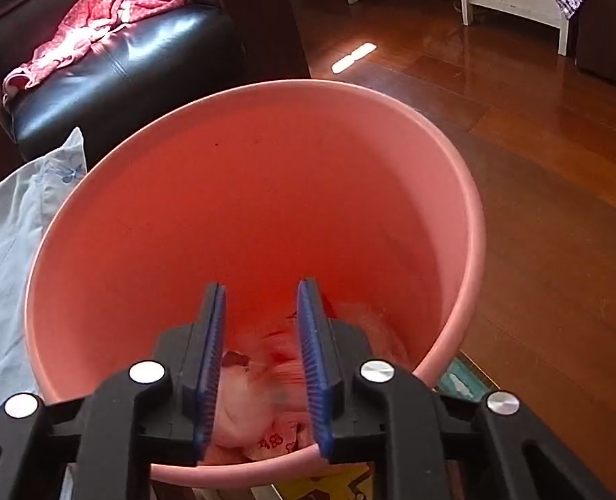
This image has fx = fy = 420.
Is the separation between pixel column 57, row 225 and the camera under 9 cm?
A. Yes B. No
B
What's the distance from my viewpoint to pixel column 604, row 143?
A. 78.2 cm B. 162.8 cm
A
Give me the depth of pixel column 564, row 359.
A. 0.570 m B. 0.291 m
A
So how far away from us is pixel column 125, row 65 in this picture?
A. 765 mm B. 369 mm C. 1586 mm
A
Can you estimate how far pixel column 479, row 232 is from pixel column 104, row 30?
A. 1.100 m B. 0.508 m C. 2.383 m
A
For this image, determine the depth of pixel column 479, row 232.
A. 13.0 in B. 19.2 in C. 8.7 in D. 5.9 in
D
